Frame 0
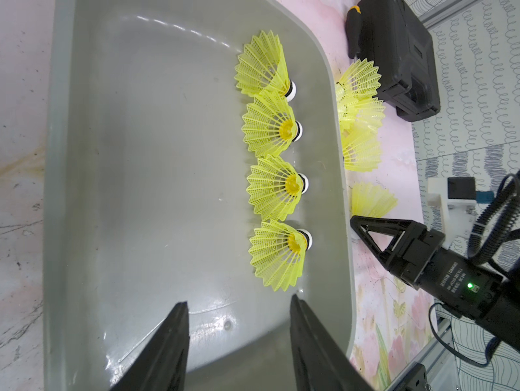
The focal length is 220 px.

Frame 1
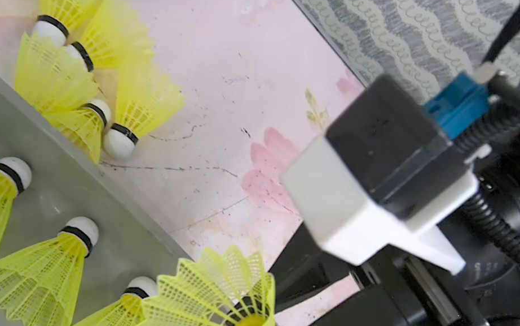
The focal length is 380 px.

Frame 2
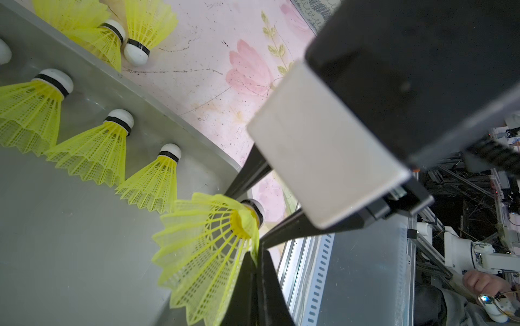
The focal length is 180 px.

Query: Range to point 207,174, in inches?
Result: approx. 10.8 in
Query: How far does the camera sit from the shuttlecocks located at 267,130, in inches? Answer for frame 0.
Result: approx. 10.4 in
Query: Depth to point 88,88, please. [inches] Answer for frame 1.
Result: approx. 12.7 in
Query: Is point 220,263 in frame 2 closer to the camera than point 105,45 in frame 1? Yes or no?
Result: yes
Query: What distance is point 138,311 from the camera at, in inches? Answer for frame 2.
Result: approx. 8.4 in
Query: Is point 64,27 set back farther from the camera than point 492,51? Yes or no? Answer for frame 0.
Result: no
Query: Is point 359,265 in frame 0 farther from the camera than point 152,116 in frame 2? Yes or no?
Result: yes
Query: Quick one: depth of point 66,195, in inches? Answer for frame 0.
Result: approx. 4.0 in
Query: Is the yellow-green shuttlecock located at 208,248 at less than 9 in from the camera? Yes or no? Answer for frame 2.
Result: yes
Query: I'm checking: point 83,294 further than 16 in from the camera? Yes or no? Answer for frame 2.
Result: no
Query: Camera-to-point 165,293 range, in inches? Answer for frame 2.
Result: approx. 9.0 in
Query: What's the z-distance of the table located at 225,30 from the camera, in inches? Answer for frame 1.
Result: approx. 19.7 in
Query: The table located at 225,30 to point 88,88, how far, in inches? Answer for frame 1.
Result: approx. 8.9 in
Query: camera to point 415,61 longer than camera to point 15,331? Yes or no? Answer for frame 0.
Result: yes
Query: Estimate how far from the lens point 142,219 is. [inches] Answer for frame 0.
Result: approx. 6.9 in
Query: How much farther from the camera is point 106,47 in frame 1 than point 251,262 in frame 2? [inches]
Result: 10.5 in
